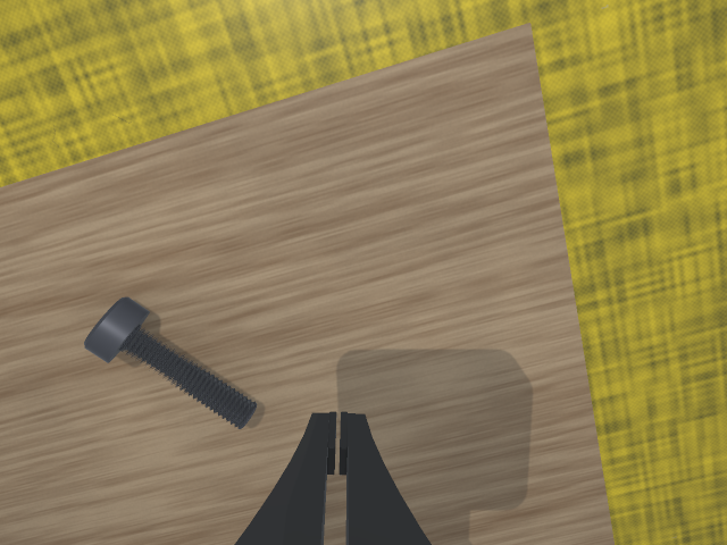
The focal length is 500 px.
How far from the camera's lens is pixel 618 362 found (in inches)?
6.67

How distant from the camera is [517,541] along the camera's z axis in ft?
0.625

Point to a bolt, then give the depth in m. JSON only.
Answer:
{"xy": [190, 377], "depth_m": 0.152}

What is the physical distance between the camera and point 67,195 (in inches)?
5.76

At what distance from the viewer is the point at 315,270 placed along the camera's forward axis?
15.5 cm

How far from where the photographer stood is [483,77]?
0.456 feet

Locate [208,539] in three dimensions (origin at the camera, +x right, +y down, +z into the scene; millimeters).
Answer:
(-59, 101, 188)

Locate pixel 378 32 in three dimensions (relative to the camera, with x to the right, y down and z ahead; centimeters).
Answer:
(0.4, -6.5, 13.6)

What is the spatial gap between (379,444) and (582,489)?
76 millimetres

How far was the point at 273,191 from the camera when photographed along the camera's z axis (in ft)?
0.483

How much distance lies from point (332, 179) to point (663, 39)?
9.8cm

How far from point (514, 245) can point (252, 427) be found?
106 millimetres

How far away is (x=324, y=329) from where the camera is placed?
0.530 ft

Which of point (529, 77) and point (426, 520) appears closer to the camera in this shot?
point (529, 77)

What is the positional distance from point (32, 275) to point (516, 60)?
0.157m

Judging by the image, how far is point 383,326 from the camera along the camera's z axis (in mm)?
162
